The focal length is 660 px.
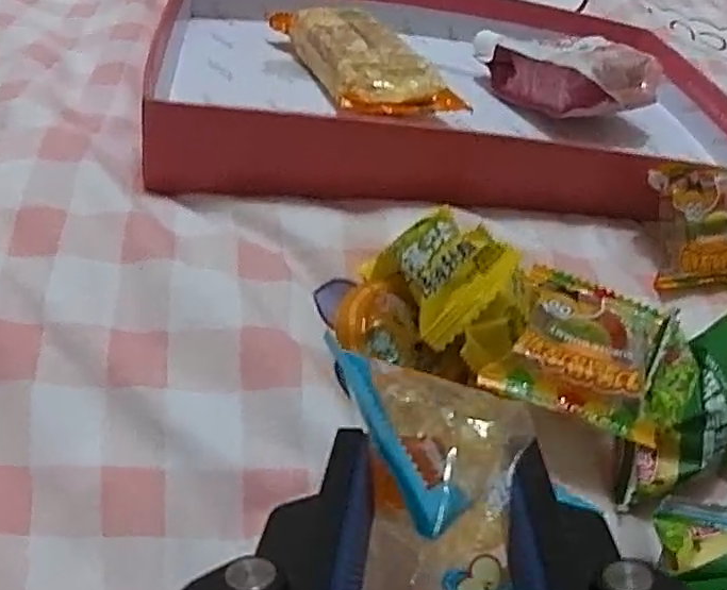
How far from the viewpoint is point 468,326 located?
0.170 m

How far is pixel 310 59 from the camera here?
0.917 ft

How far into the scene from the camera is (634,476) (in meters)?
0.163

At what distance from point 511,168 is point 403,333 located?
0.079m

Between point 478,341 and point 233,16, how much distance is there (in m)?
0.246

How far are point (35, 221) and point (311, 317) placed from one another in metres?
0.087

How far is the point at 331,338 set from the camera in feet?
0.583

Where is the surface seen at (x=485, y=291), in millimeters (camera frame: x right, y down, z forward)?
(32, -1, 169)

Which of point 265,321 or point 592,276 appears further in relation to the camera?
point 592,276

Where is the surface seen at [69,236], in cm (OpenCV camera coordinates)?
(-8.5, -1.6, 17.3)

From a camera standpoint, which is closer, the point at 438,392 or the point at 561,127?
the point at 438,392

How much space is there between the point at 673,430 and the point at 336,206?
0.413 ft

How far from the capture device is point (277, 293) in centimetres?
18.5

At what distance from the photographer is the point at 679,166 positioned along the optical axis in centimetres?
22.1

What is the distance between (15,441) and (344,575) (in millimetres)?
101

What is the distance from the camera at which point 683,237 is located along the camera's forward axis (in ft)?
0.710

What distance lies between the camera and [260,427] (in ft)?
0.518

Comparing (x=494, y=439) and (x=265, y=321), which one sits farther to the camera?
(x=265, y=321)

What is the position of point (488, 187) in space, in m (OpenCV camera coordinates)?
(0.043, -0.037, 0.221)

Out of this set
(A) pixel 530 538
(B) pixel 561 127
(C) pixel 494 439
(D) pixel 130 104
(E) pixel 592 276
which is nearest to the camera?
(A) pixel 530 538

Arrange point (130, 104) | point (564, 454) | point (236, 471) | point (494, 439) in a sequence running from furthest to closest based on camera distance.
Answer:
point (130, 104) > point (564, 454) > point (236, 471) > point (494, 439)

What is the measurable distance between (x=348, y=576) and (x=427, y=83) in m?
0.218

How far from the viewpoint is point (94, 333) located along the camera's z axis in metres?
0.160
